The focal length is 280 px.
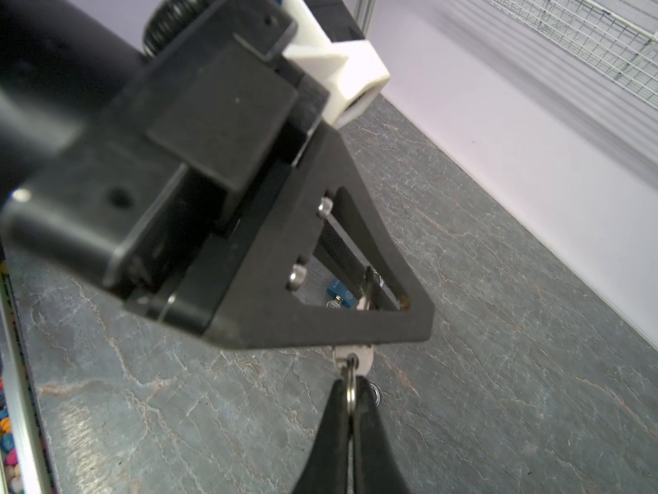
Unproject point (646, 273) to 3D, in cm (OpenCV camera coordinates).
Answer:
(54.2, 4.2, 43.4)

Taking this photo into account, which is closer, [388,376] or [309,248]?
[309,248]

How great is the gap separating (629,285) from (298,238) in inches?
26.25

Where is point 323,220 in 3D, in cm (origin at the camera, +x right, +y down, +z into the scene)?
(-0.1, -0.8, 8.3)

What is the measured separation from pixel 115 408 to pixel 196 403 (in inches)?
2.66

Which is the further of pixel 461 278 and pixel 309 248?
pixel 461 278

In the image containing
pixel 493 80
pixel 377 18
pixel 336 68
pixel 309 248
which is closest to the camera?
pixel 309 248

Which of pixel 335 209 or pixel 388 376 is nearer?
pixel 335 209

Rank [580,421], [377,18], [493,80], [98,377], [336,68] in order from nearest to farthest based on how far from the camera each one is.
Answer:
[336,68], [98,377], [580,421], [493,80], [377,18]

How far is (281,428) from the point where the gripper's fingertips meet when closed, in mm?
231

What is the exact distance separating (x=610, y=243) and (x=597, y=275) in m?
0.06

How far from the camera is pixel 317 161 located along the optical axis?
0.08m

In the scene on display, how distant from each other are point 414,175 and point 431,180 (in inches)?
1.45

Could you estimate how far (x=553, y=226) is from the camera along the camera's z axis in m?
0.52

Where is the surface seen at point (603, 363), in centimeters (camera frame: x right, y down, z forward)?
(41.8, 16.7, 39.7)

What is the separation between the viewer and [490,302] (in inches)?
16.37

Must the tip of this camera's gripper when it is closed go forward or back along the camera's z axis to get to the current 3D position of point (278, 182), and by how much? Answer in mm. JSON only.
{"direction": "back", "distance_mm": 23}

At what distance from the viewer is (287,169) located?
75 millimetres

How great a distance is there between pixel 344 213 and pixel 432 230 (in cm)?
41.7

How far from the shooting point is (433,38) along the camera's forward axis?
1.882 feet

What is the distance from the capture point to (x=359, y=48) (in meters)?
0.12

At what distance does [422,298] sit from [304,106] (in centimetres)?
7.8

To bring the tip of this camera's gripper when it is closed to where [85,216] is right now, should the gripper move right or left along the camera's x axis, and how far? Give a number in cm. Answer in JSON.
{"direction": "left", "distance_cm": 3.7}

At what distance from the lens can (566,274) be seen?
48.3 centimetres

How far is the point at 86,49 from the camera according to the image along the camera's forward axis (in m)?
0.07

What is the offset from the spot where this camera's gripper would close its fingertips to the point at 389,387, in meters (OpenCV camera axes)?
(0.065, 0.106, 0.227)

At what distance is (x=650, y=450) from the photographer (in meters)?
0.34
